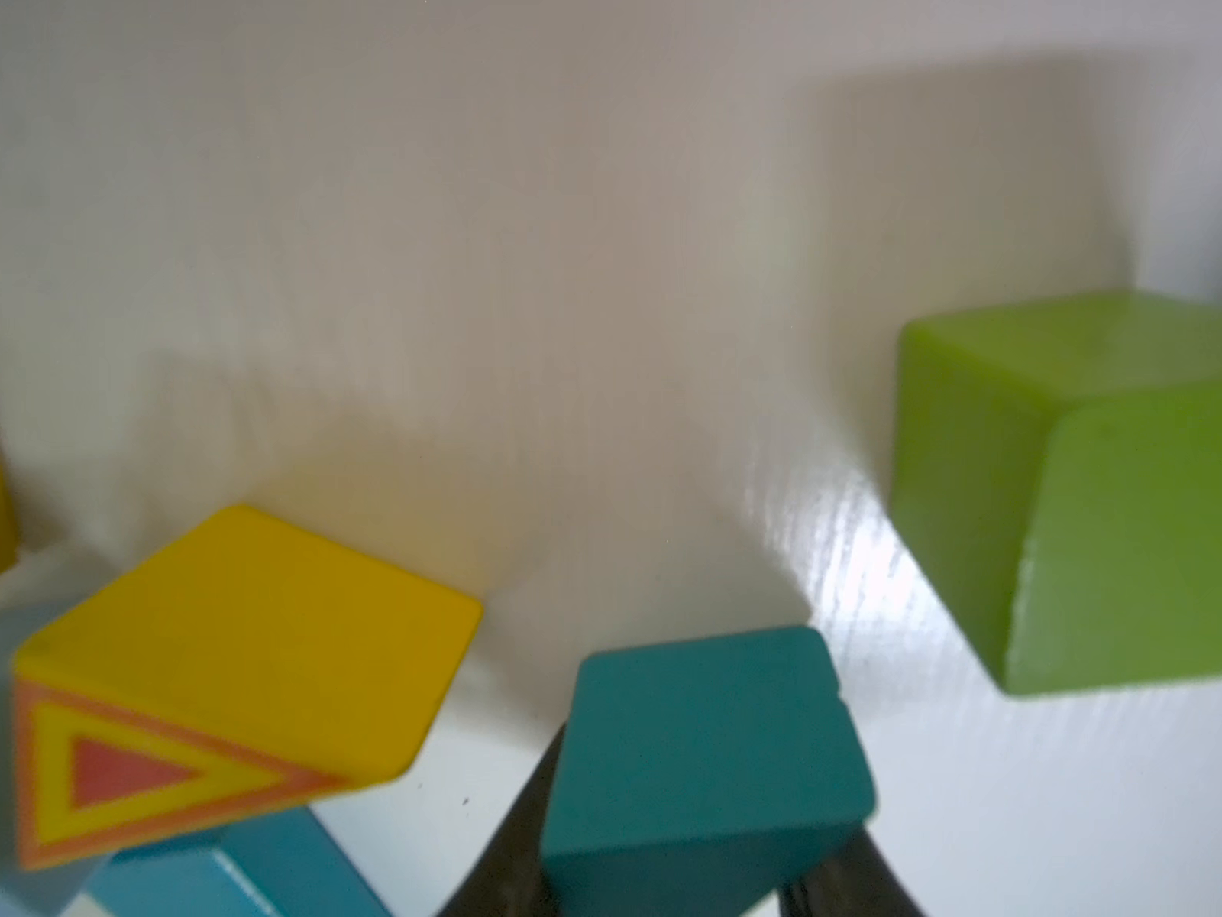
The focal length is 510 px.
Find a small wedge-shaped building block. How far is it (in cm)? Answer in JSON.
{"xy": [707, 738], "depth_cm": 7.0}
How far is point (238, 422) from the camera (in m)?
0.069
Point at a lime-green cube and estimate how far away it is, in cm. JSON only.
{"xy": [1142, 494], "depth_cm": 4.3}
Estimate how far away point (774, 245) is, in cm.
6.2
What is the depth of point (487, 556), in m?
0.079
